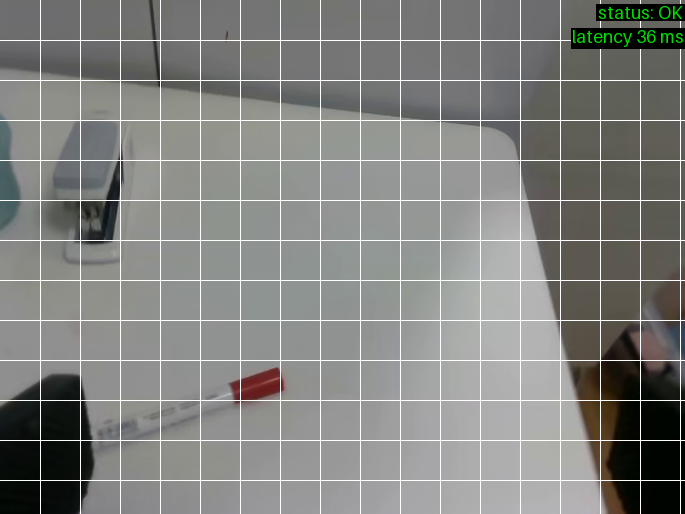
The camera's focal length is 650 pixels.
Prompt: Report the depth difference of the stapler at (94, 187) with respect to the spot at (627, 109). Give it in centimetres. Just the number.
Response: -22.7

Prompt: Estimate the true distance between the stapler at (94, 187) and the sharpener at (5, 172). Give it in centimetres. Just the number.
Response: 8.6

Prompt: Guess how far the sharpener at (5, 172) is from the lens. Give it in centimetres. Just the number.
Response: 53.4

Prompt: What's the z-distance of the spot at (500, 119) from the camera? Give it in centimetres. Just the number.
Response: 74.5

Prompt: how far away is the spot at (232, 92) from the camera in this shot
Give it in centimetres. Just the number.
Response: 73.4

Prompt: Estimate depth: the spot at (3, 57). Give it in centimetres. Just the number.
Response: 71.2

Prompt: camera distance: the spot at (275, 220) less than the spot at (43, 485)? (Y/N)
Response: N

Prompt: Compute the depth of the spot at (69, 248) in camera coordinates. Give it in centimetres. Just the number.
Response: 53.8

